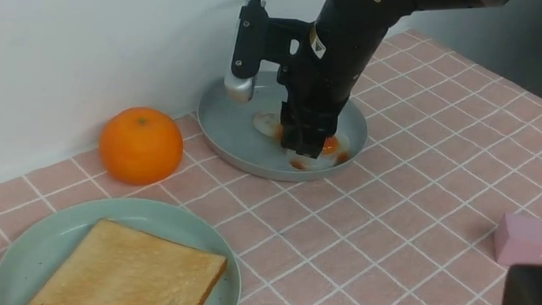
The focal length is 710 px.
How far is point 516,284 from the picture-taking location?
110 mm

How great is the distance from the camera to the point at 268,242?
64.4cm

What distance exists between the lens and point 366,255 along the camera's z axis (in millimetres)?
649

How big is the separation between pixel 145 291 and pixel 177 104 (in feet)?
0.90

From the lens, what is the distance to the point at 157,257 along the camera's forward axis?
22.89 inches

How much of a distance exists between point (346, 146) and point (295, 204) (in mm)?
111

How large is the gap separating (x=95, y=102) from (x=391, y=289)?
1.083 ft

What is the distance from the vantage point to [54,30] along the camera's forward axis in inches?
24.36

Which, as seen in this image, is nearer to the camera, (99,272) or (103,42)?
(99,272)

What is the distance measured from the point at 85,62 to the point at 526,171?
482mm

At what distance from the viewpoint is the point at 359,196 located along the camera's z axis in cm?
71.5

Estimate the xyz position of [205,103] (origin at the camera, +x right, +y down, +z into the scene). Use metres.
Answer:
(-0.072, -0.053, 0.777)

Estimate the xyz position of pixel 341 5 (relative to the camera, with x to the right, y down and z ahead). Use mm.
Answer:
(54, -113, 544)

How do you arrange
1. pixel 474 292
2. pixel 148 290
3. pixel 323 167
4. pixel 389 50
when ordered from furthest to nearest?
pixel 389 50 > pixel 323 167 > pixel 474 292 > pixel 148 290

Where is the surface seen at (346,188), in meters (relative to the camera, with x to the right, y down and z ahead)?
(0.076, 0.036, 0.721)

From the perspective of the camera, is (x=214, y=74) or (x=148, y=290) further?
(x=214, y=74)

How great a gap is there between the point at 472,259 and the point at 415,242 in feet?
0.18

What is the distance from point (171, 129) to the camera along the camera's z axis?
677mm

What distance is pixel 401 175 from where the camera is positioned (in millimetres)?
750

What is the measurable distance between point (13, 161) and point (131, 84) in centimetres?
13.4

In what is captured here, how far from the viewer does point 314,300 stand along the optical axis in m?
0.60

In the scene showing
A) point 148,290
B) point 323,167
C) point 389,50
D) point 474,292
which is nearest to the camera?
point 148,290
